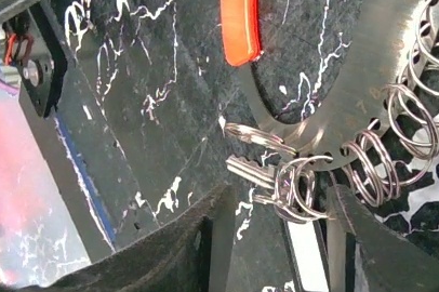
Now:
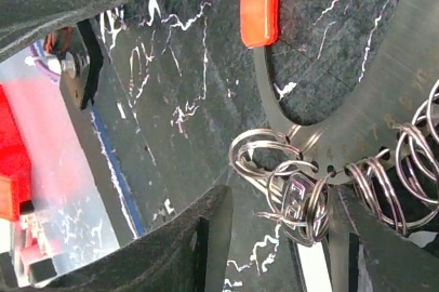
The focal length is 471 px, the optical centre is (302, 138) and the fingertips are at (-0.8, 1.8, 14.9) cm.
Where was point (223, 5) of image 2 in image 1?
out of view
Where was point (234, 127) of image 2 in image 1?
[205, 103]
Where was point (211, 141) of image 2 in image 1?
[183, 121]
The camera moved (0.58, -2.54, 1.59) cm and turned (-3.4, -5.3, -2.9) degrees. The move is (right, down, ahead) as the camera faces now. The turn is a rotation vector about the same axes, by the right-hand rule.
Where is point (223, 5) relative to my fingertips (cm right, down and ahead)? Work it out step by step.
Match in image 1: out of view, so can't triangulate
Estimated depth ≈ 18.4 cm
Right of the camera = (x − centre x) × depth / focal length = (223 − 302) × 18.4 / 471 = -3.1 cm
Down from the camera = (y − centre y) × depth / focal length = (5 − 138) × 18.4 / 471 = -5.2 cm
Offset = (right, down, depth) − fingertips = (-3.1, -5.2, 18.4) − (-0.8, 1.8, 14.9) = (-2.3, -7.0, 3.5) cm
Is that point where the fingertips would close? no
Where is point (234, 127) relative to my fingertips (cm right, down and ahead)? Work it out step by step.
Match in image 1: (205, 103)
Lens distortion: small
Corrected for the turn = (205, 103) rotated by (3.4, 5.3, 2.9) degrees = (252, 72)
Parallax in y = 72 − 127 = -55 px
Pixels from centre = 72 − 138 = -66 px
Depth = (focal length × move down − pixels from centre × move ahead) / parallax = (471 × (-2.54) − (-66) × 1.59) / (-55) = (-1196.34 − (-104.94)) / (-55) = -1091.4 / (-55) = 19.8 cm
Right of the camera = (x − centre x) × depth / focal length = (234 − 302) × 19.8 / 471 = -2.9 cm
Down from the camera = (y − centre y) × depth / focal length = (127 − 138) × 19.8 / 471 = -0.5 cm
Offset = (right, down, depth) − fingertips = (-2.9, -0.5, 19.8) − (-0.8, 1.8, 14.9) = (-2.1, -2.3, 4.9) cm
Is that point where the fingertips would close? no
